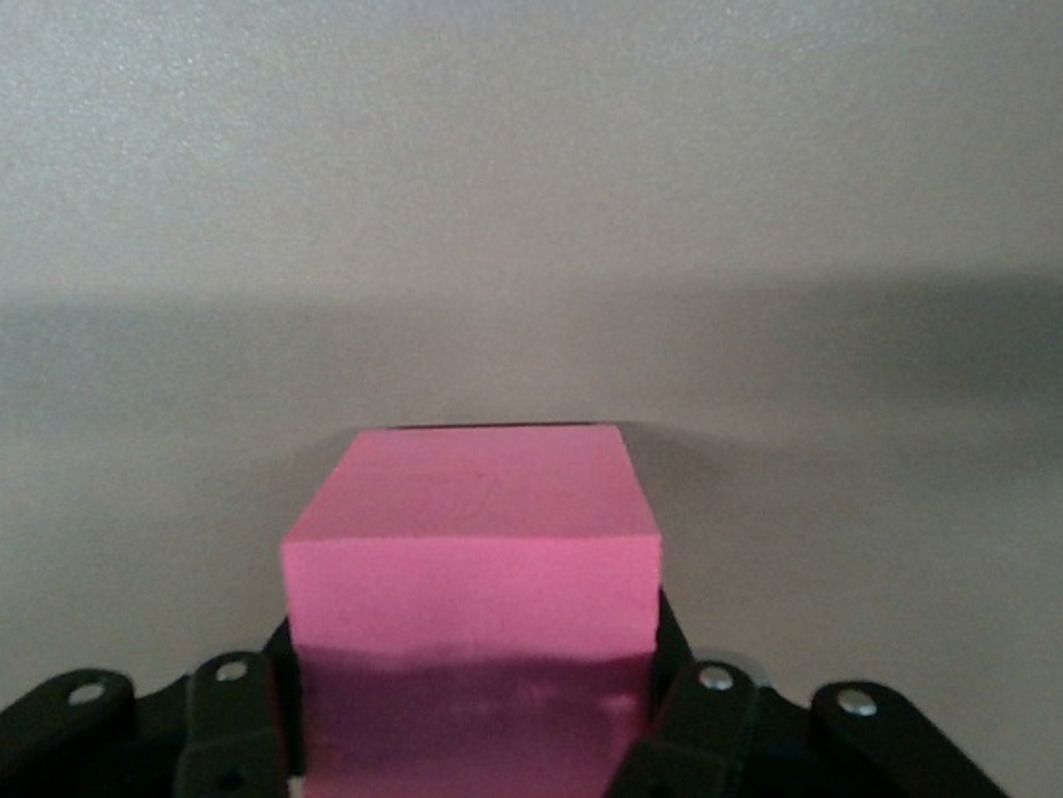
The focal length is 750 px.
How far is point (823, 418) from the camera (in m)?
0.179
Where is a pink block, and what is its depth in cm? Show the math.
Pixel: (473, 568)
Endpoints: (289, 611), (656, 611)
Apparent span = 656 - 289 = 367 px
Actual span ≈ 5.8 cm
Depth = focal length · actual span / apparent span = 750 · 5.8 / 367 = 11.9 cm
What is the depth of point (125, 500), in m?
0.184
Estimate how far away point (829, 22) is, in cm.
16.2
